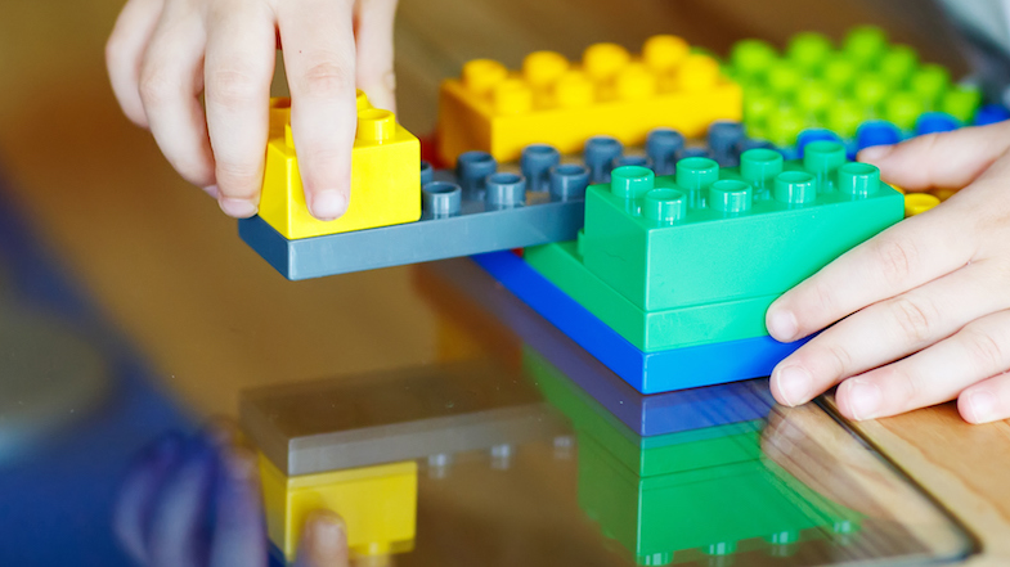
| the yellow building block near [583, 98] overall length | 65mm. |
| the light green building block near [731, 226] estimated length | 62mm. |
| depth of the blue building block near [483, 205] | 460mm. |
| the light green building block near [731, 226] vs the yellow building block near [583, 98] farther | The yellow building block. |
